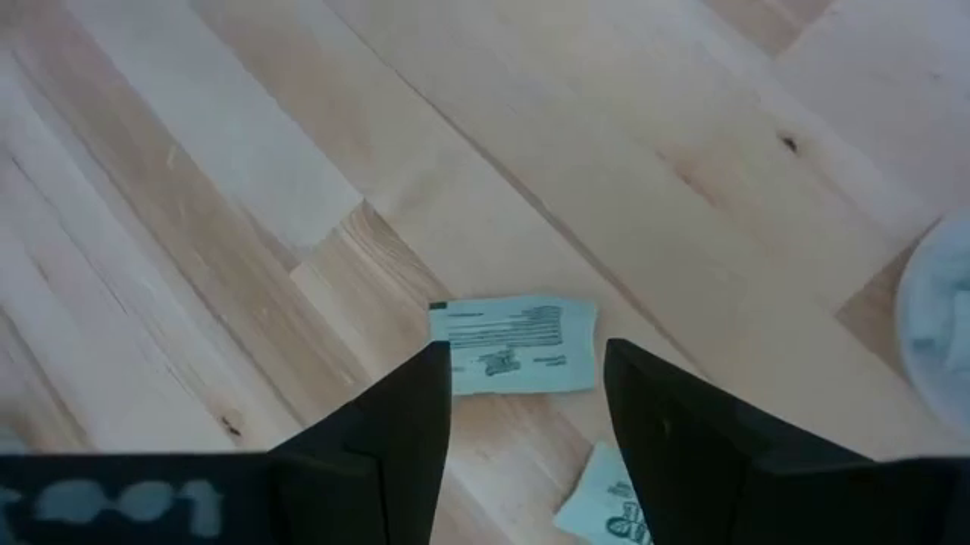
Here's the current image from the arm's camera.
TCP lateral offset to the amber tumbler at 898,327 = not visible
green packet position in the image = 513,345
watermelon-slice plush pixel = not in view
